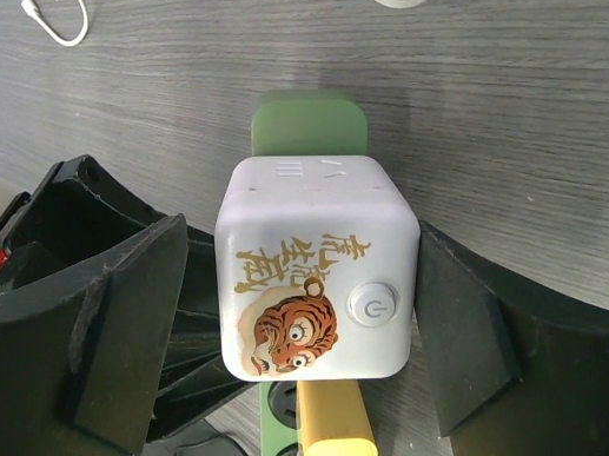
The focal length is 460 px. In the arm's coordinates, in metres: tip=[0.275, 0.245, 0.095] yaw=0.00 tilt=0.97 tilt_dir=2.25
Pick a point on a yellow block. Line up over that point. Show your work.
Yellow block: pixel (335, 425)
Spot straight below the gripper: (292, 228)
Error right in the image ≈ -0.008 m, after correcting for the viewing angle (in raw pixels, the point is right of the landing spot)
Error up in the image ≈ -0.098 m
Image right, in the arm's axes = (cos(yaw), sin(yaw)) = (cos(0.00), sin(0.00)) = (1.000, 0.000)
Image up, in the arm's axes = (-sin(yaw), cos(yaw)) = (0.000, 1.000)
Move = error right × image right + error up × image up = -0.008 × (1.000, 0.000) + (-0.098) × (0.000, 1.000) = (-0.008, -0.098) m
New position = tip + move = (0.275, 0.245) + (-0.008, -0.098) = (0.267, 0.147) m
Distance to move = √((-0.008)² + (-0.098)²) = 0.098 m
Already lined up (within 0.02 m)? 0.098 ≥ 0.02, so no
